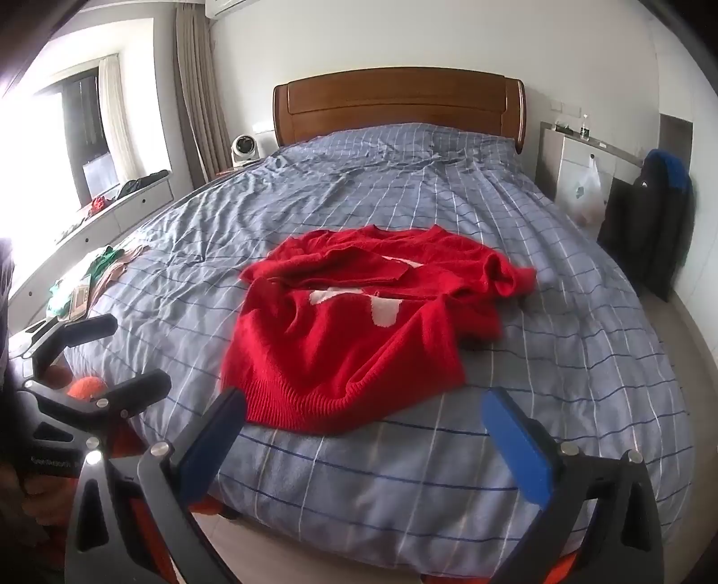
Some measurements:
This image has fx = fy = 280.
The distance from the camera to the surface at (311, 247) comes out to 493 millimetres.
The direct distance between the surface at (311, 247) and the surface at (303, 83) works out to 1887 millimetres.
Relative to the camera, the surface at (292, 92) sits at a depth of 1561 millimetres.
